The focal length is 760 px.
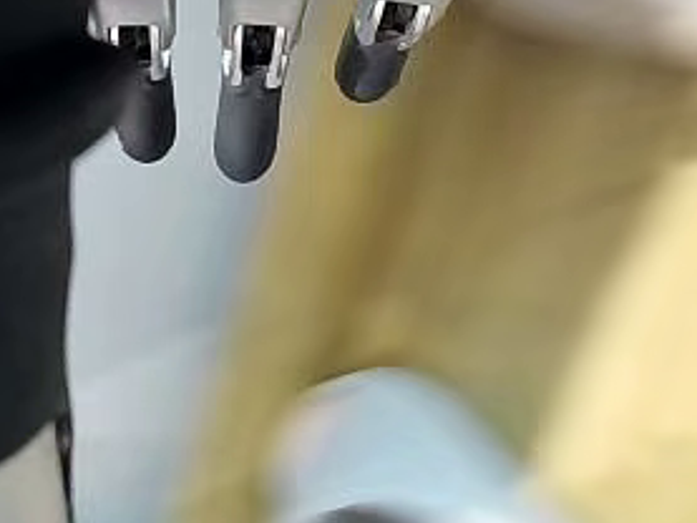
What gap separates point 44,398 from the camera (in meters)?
0.058

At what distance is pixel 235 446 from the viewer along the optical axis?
16.10 inches

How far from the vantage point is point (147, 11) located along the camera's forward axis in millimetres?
127

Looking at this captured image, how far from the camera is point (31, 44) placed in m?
0.048

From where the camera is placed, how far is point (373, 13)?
152mm

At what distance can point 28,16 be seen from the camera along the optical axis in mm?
46
